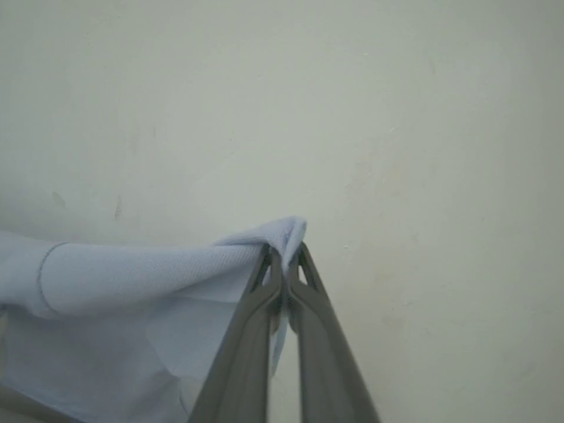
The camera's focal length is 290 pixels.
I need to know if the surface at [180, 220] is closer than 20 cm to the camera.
no
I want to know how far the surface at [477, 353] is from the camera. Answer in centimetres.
29.3 cm
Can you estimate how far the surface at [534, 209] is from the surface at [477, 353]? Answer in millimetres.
166 mm
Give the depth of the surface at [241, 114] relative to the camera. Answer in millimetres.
220 mm
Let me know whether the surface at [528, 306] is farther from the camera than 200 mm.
yes
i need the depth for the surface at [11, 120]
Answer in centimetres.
24.1 cm
